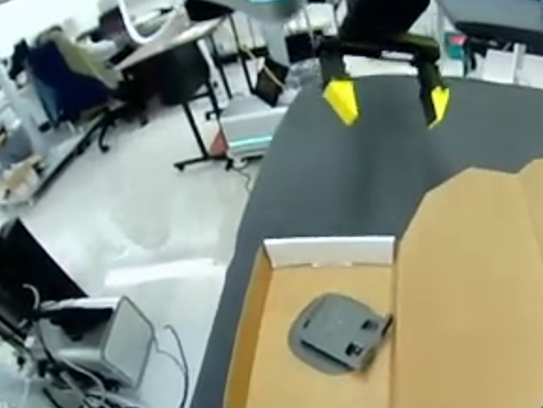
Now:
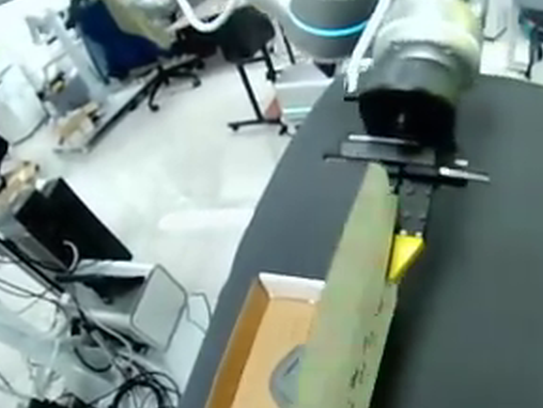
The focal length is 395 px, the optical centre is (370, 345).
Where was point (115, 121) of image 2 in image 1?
[62, 168]
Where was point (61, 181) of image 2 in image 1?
[18, 222]
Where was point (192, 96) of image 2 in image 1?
[139, 136]
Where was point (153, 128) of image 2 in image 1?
[99, 174]
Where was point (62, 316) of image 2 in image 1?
[29, 359]
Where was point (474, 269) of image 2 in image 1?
hidden
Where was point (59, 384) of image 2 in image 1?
out of view
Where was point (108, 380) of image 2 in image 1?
out of view
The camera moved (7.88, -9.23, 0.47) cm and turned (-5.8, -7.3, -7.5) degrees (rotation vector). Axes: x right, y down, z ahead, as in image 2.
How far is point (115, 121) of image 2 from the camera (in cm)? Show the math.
Match in image 1: (62, 168)
Lens distortion: too large to triangulate
Depth ≈ 224.5 cm
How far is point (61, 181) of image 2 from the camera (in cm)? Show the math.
Match in image 1: (18, 222)
Lens distortion: too large to triangulate
Depth ≈ 104.7 cm
